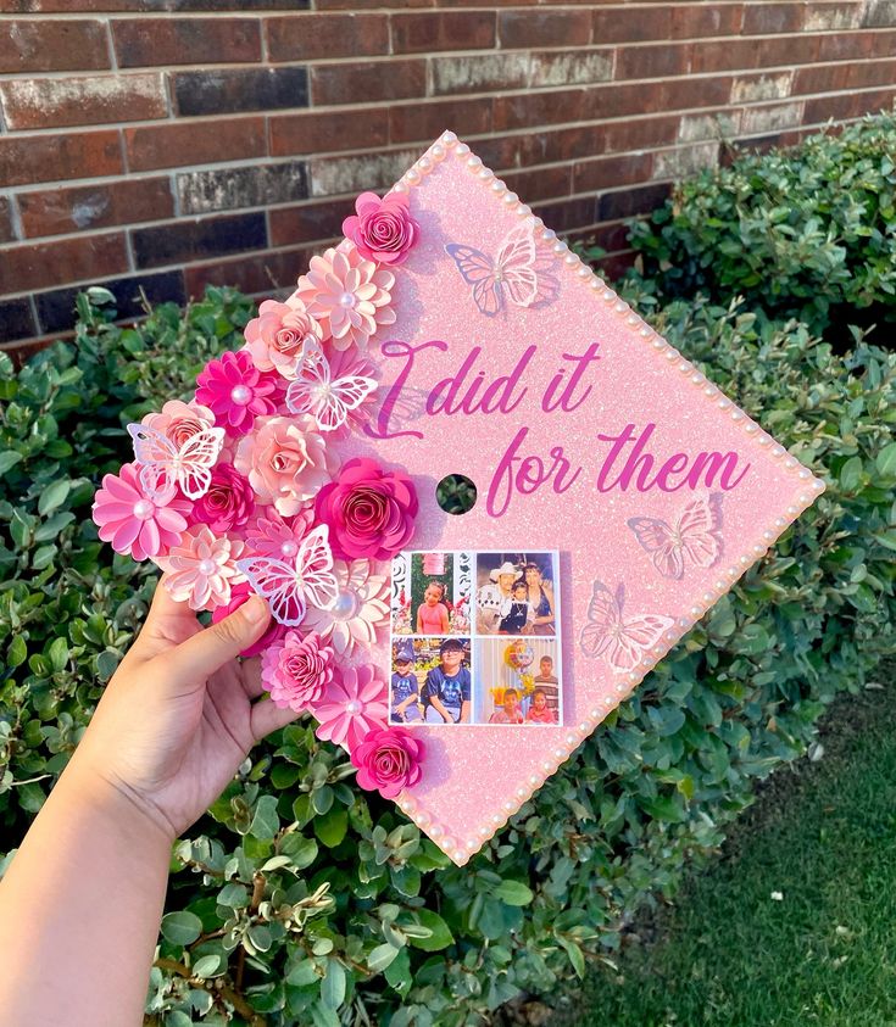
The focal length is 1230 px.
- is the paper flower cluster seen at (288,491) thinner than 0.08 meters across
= nope
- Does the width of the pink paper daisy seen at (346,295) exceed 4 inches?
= nope
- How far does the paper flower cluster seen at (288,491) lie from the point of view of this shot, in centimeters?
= 56.4
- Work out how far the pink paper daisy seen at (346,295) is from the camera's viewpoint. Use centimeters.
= 56.9
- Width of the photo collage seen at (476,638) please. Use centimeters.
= 8.1
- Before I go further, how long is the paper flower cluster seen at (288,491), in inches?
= 10.7
